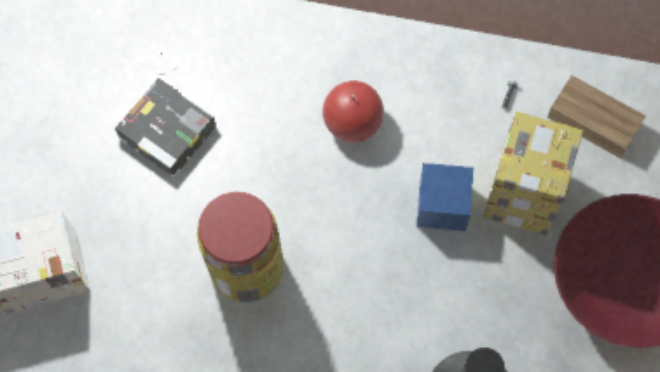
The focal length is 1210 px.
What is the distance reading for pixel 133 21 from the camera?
1371 millimetres

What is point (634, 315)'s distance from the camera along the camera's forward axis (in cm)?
124.1

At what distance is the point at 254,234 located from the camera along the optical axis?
3.735 feet

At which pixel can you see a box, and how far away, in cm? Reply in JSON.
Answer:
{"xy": [166, 126], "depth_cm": 129.5}

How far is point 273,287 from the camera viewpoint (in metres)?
1.244

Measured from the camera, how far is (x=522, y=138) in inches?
46.90

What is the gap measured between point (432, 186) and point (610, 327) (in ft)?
0.753

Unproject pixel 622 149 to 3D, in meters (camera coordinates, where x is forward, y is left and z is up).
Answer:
(1.285, -0.308, 0.038)

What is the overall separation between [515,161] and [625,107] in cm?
18.4

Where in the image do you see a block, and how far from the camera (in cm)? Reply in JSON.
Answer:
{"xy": [444, 196], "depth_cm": 123.8}

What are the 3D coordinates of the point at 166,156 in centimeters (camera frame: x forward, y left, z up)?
(128.4, 17.3, 3.1)

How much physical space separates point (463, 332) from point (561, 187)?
0.606 feet

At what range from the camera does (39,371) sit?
4.044 feet

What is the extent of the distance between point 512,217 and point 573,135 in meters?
0.116

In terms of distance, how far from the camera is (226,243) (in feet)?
3.727

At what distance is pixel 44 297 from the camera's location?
1.239m
